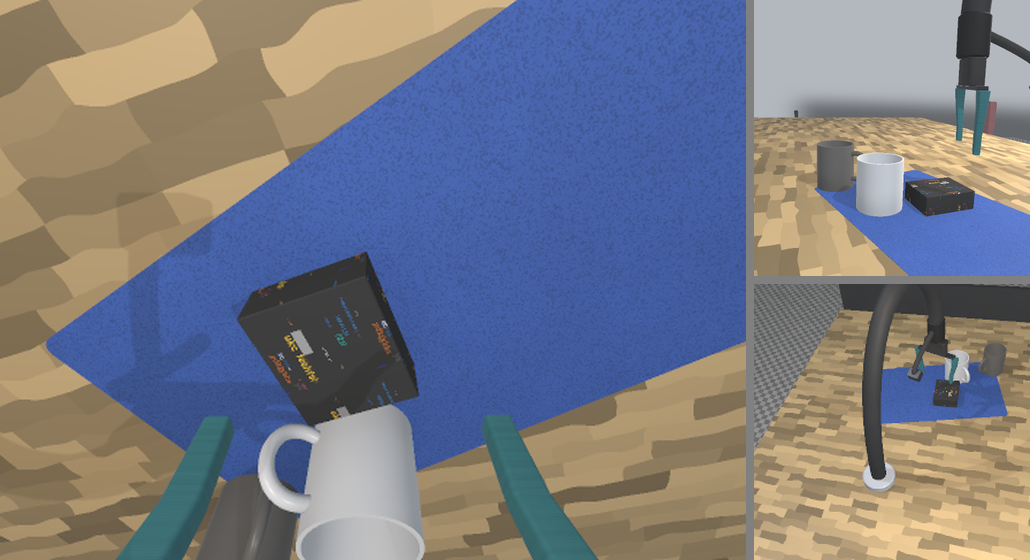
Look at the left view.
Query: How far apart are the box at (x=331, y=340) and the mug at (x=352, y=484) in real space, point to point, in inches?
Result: Somewhere around 3 in.
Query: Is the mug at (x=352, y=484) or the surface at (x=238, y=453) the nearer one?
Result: Looks like the mug at (x=352, y=484).
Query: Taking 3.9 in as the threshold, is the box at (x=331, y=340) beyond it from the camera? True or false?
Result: true
